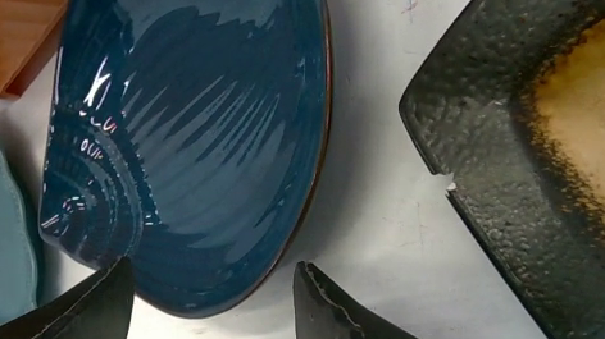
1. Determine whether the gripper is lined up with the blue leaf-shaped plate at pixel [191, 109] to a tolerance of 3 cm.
yes
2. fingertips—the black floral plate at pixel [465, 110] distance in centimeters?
about 8.2 cm
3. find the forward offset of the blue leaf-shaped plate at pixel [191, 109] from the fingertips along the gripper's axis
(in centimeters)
about 9.1 cm
